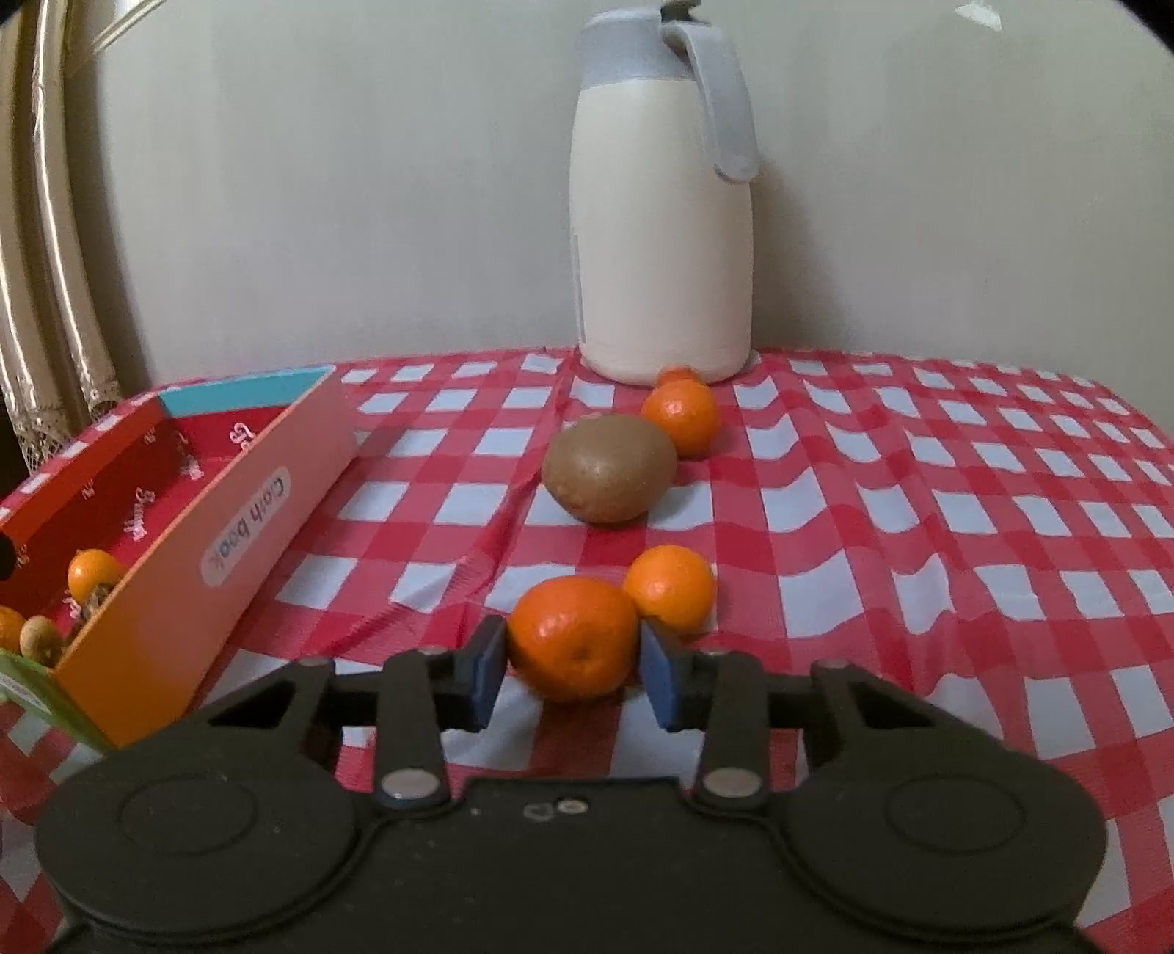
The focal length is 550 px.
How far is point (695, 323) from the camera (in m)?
0.34
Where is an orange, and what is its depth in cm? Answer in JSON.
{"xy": [572, 627], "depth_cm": 13.3}
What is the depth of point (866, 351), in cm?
45.3
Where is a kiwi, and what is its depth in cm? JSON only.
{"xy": [609, 465], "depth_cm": 22.6}
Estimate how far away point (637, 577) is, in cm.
17.6
